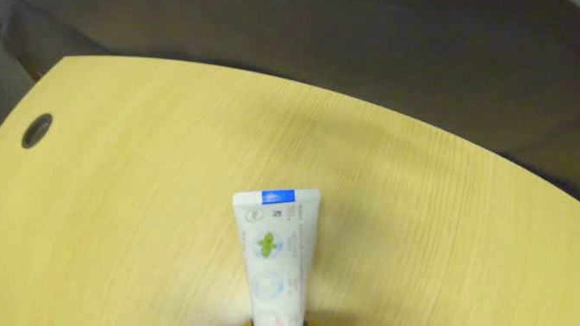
depth at the wooden table located at column 120, row 230 - 20 cm.
point column 164, row 199 observed depth - 21 cm.
more remote of point column 246, row 119 and point column 451, row 196 - Point column 246, row 119.
point column 127, row 163 depth from viewpoint - 23 cm.
